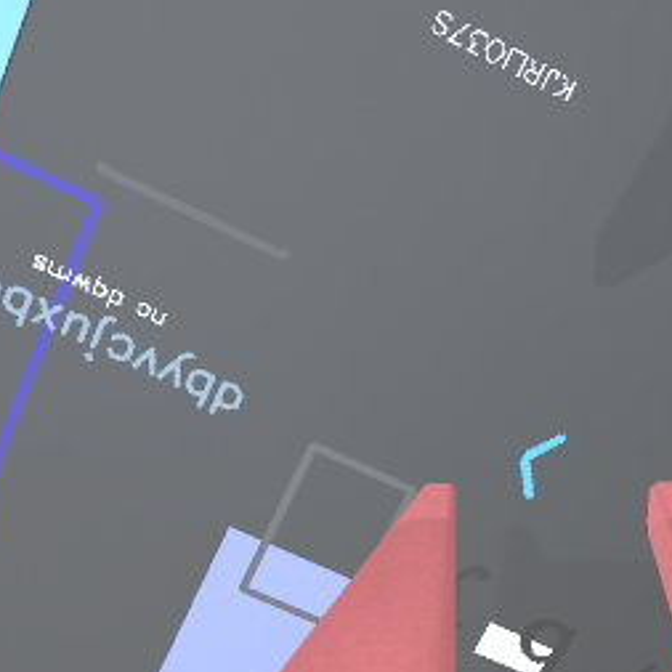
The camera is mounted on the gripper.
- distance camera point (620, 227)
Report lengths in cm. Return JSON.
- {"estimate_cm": 12.8}
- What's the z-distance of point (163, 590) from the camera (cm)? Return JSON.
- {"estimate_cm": 15.2}
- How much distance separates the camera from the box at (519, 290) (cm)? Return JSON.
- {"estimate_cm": 13.2}
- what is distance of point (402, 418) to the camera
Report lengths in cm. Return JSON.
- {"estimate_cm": 14.0}
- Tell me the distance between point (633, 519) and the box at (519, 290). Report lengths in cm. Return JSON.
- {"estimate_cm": 3.9}
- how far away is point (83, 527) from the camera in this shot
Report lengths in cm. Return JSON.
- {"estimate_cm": 15.1}
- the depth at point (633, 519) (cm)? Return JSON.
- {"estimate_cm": 14.0}
